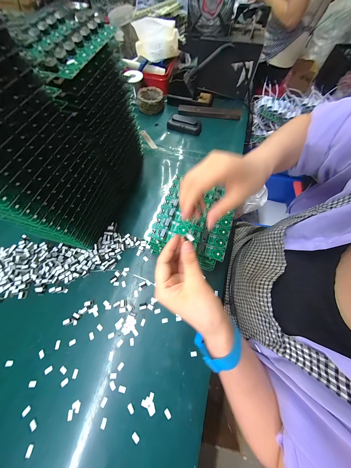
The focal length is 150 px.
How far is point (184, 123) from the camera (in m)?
0.477
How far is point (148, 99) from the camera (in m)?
0.501
